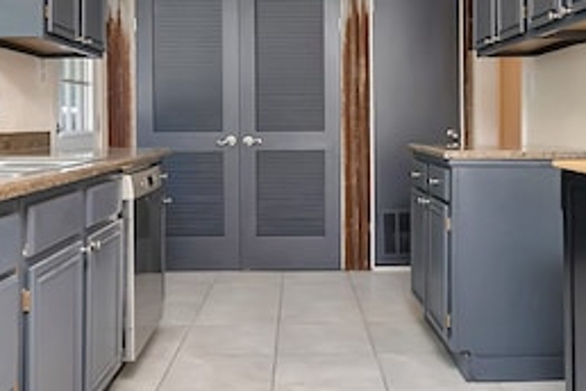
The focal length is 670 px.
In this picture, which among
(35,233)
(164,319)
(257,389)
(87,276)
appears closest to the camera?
(35,233)

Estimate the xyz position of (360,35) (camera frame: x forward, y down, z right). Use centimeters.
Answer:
(471, -117, 49)

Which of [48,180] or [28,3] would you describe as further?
[28,3]

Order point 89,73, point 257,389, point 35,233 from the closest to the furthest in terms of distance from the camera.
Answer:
point 35,233 < point 257,389 < point 89,73

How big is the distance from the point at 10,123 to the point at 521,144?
3.13m

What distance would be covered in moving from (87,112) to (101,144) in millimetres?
272

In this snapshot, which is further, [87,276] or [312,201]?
[312,201]

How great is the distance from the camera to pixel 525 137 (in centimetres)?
397

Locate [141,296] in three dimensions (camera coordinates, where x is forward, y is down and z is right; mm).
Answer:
(2988, 412, -647)

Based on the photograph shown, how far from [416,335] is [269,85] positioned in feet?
6.92

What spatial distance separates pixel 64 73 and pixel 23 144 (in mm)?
1054

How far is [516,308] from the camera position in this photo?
283 cm

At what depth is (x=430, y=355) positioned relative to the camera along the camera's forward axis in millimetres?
3145

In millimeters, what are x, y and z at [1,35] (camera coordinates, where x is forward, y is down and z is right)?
(2667, -659, -1189)

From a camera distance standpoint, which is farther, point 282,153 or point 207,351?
point 282,153

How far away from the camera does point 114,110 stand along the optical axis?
15.6ft

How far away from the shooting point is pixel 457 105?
4.71 m

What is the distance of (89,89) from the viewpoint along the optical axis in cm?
462

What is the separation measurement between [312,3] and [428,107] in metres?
1.12

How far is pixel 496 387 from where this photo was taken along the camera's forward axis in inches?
110

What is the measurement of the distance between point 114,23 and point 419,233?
2.69 m

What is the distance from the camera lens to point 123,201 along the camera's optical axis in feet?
9.02

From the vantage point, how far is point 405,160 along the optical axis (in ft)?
15.6
